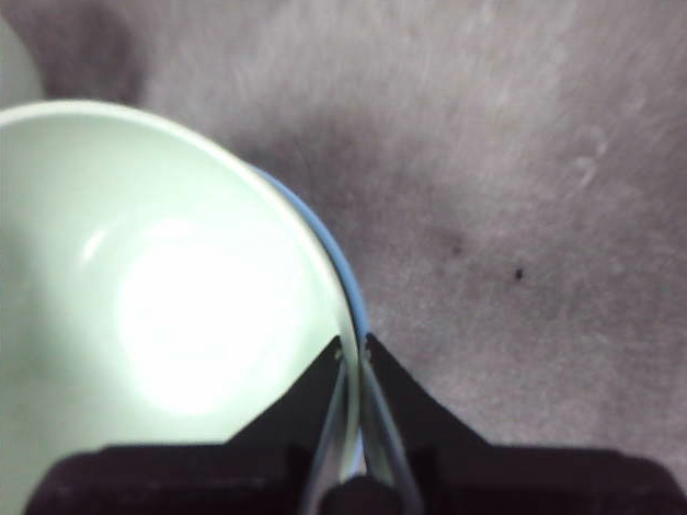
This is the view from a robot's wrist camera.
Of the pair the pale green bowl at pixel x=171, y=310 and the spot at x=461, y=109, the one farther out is the spot at x=461, y=109.
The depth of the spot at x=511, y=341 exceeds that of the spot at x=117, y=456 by 12.4 cm.
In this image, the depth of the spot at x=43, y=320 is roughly 16.0 cm.
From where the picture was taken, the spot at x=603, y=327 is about 17.5 cm away.
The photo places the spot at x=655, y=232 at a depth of 17.5 cm.
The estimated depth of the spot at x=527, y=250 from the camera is 18.4 cm.
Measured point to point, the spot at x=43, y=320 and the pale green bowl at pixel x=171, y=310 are 3.9 cm apart.
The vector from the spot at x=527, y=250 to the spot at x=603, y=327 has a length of 3.7 cm.
